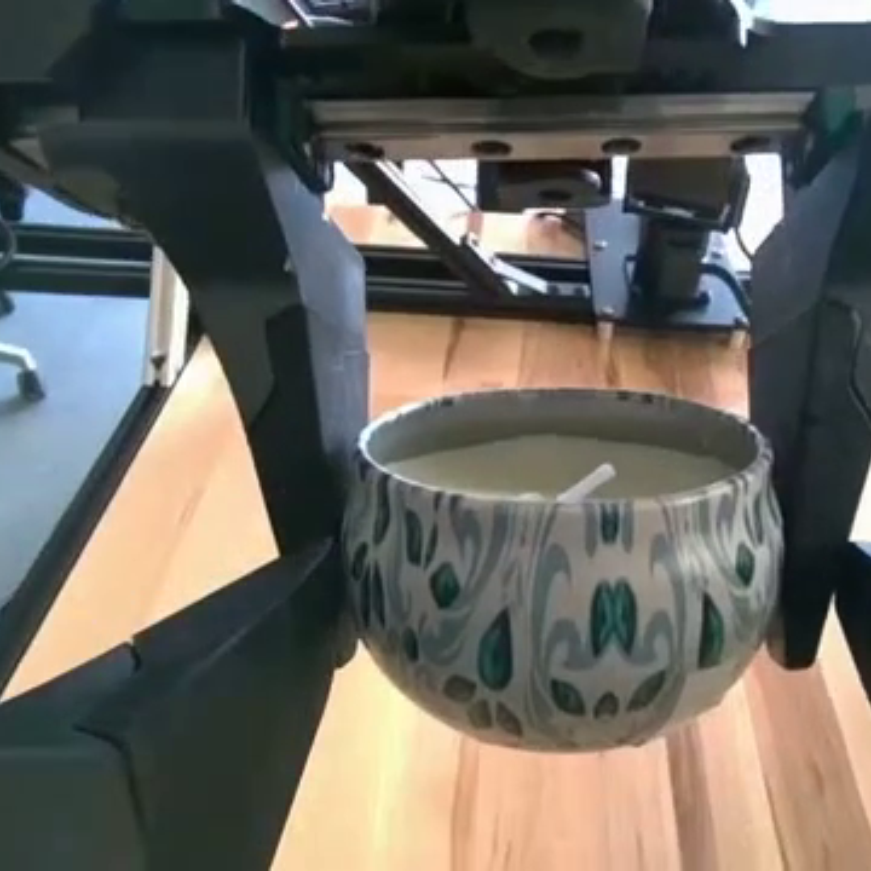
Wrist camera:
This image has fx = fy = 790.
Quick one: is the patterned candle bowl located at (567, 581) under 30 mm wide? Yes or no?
No.

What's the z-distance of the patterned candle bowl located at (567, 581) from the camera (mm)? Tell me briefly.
Looks like 86 mm.

